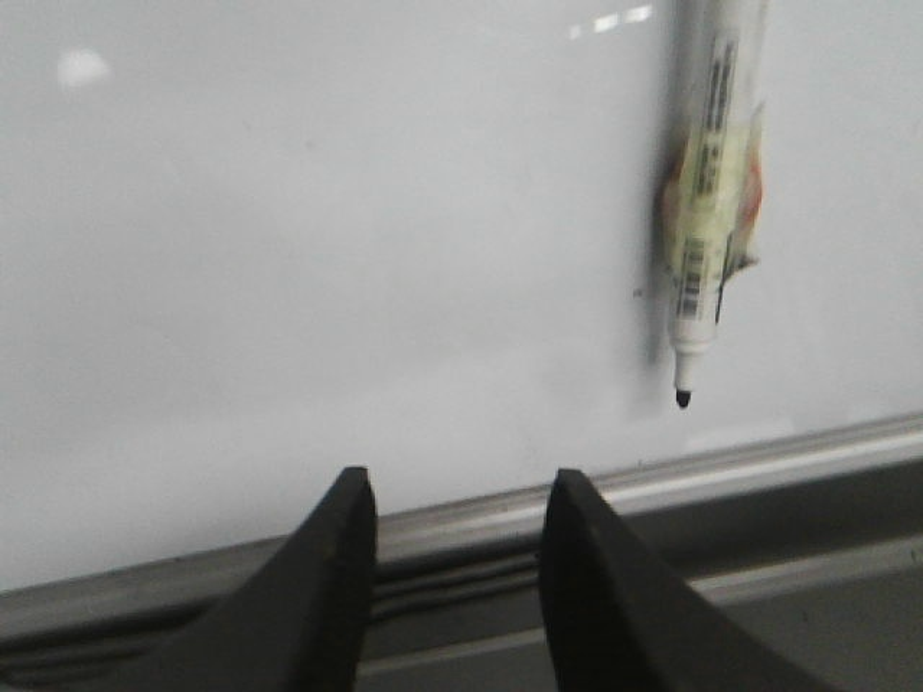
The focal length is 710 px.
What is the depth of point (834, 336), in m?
0.24
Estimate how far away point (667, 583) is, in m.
0.08
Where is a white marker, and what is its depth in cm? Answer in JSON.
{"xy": [713, 193], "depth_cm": 18.8}
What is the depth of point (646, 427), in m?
0.26
